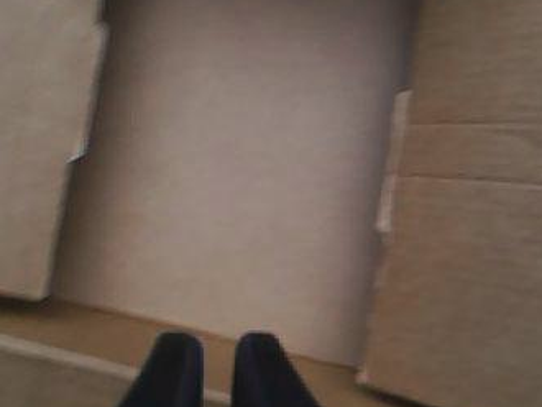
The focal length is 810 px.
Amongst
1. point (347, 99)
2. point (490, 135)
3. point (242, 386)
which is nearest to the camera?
point (242, 386)

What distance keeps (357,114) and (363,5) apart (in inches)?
2.06

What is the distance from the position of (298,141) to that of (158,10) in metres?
0.095

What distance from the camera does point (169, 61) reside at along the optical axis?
1.263 feet

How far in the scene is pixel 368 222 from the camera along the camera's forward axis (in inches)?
14.53

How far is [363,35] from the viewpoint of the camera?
0.381 m

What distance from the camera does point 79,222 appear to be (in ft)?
1.234

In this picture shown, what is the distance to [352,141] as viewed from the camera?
0.374 metres

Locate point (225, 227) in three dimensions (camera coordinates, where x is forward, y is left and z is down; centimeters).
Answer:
(37.2, 2.1, 1.1)

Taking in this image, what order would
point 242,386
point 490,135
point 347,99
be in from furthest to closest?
1. point 347,99
2. point 490,135
3. point 242,386

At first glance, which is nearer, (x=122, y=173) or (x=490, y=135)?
(x=490, y=135)

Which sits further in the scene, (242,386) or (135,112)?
(135,112)

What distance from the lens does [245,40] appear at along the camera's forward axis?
1.261ft

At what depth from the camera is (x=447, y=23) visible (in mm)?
318

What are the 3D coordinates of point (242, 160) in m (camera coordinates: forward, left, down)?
(0.376, 0.013, -0.020)

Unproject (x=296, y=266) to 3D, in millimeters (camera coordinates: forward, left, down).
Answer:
(368, -11, 28)

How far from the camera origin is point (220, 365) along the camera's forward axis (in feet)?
1.004

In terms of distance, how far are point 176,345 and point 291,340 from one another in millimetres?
256

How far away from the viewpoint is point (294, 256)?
0.368 meters

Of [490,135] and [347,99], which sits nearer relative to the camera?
[490,135]

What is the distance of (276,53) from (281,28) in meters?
0.012

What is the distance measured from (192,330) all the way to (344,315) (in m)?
0.068

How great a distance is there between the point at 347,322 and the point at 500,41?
0.137 meters
